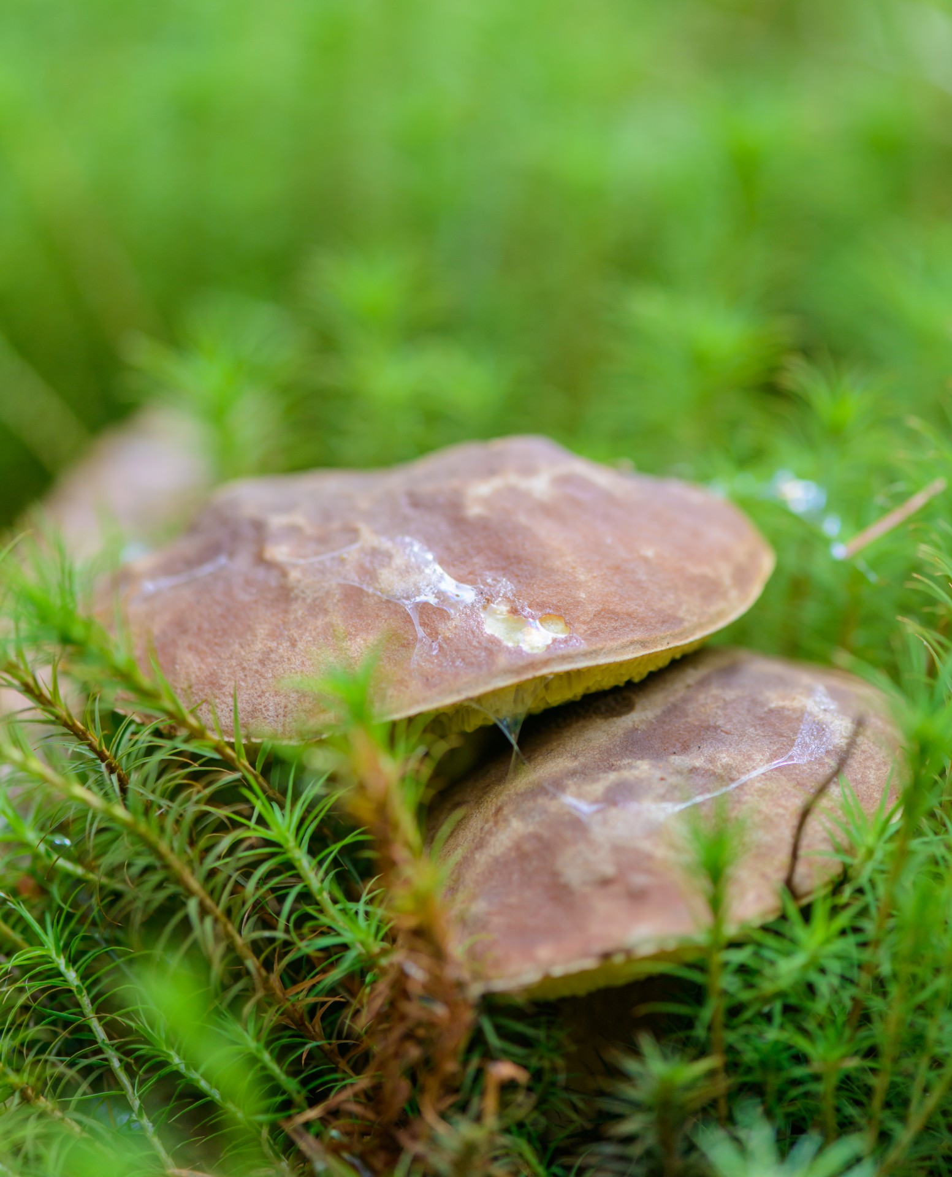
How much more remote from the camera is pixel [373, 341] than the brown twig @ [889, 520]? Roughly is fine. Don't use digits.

six centimetres

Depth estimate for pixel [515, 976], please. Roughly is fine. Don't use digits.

thirteen centimetres

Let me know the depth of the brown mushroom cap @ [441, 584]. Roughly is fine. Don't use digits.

fifteen centimetres

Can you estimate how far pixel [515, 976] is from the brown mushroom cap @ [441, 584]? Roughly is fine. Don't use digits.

five centimetres

